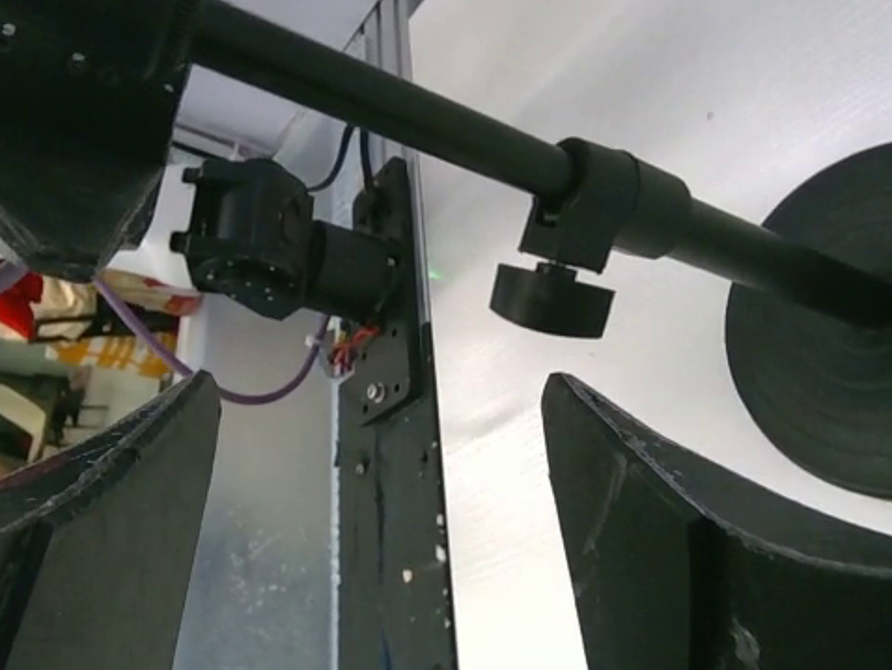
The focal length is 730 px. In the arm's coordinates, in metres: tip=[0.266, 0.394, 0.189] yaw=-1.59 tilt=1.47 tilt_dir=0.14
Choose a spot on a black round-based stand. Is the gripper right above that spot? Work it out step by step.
Black round-based stand: at (889, 413)
Going straight down, the gripper lands at: (828, 494)
Offset right in the picture ≈ 0.028 m
Offset up in the picture ≈ 0.018 m
Picture right, in the arm's axes = (cos(yaw), sin(yaw)) = (cos(-1.59), sin(-1.59)) = (-0.019, -1.000)
Picture up, in the arm's axes = (-sin(yaw), cos(yaw)) = (1.000, -0.019)
Move = offset right · picture right + offset up · picture up = 0.028 · (-0.019, -1.000) + 0.018 · (1.000, -0.019) = (0.017, -0.028) m
Target = tip + move = (0.266, 0.394) + (0.017, -0.028) = (0.283, 0.366) m
Length of the move = √(0.017² + (-0.028)²) = 0.033 m
Lined up (within 0.02 m)? 0.033 ≥ 0.02, so no
